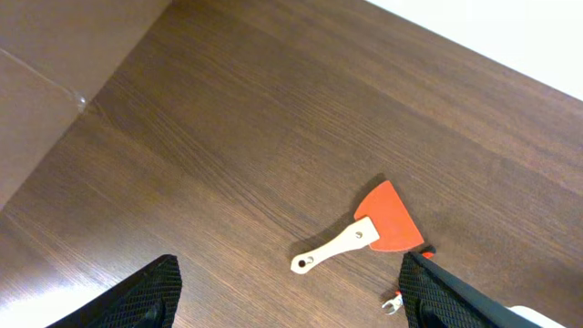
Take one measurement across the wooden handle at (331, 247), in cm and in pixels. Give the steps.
Real size ~ 13.0 cm
Endpoints: (290, 268), (373, 227)
Size in pixels = sqrt((373 - 290)**2 + (268 - 227)**2) = 93 px
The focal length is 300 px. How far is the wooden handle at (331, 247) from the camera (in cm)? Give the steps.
Distance from the camera = focal length * real size / size in pixels = 300 * 13.0 / 93 = 41.9 cm
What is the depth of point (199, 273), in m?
0.423
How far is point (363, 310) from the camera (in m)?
0.404
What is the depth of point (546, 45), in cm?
42.9
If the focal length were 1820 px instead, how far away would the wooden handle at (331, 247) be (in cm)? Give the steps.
Distance from the camera = focal length * real size / size in pixels = 1820 * 13.0 / 93 = 254.4 cm
